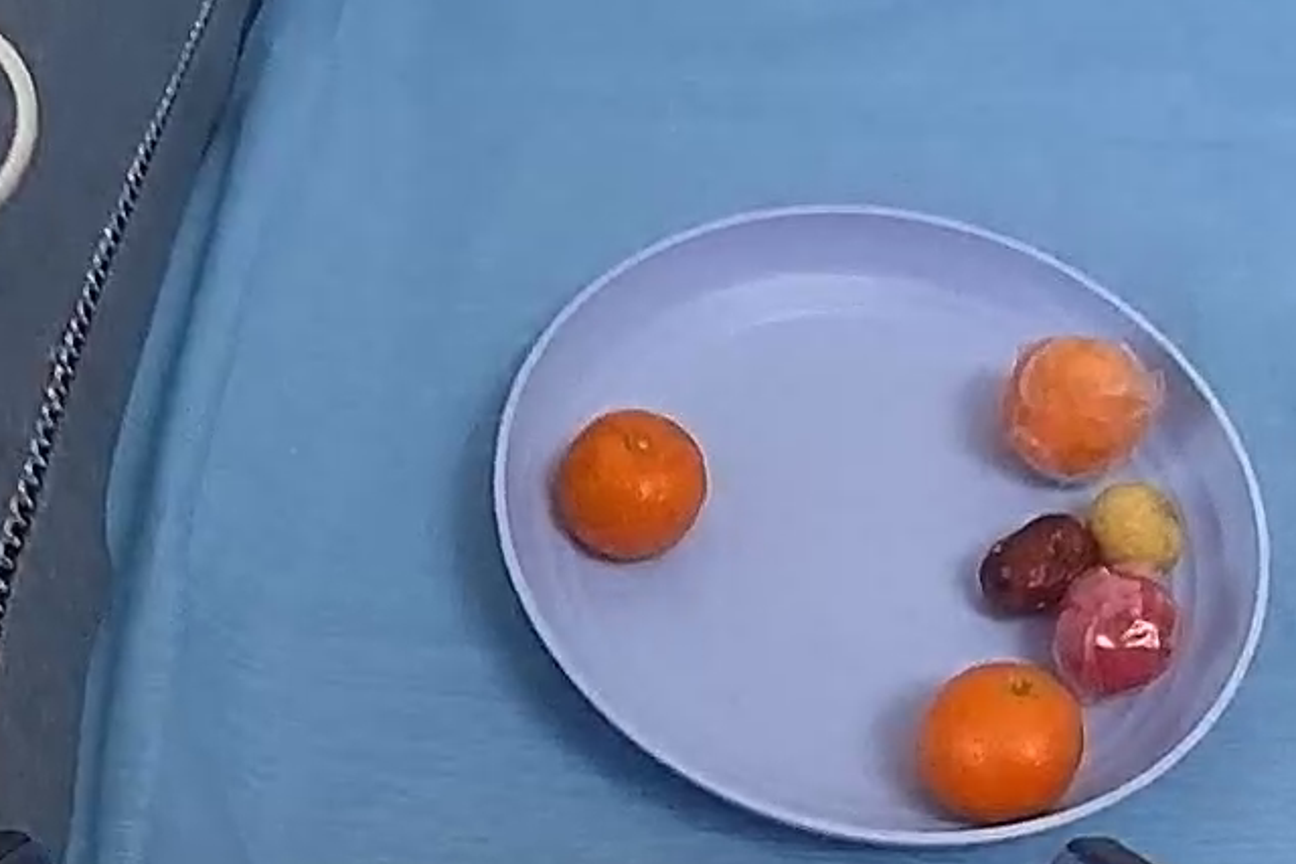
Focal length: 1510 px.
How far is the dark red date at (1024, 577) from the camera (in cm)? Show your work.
True span ≈ 3.3 cm
Edges: (989, 614), (1080, 522)
Apparent span = √((1080 - 989)² + (614 - 522)²) = 129 px
Distance = focal length × true span / apparent span = 1510 × 3.3 / 129 = 38.6 cm
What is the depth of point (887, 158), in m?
0.486
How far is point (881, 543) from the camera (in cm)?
38.6
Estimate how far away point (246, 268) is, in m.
0.442
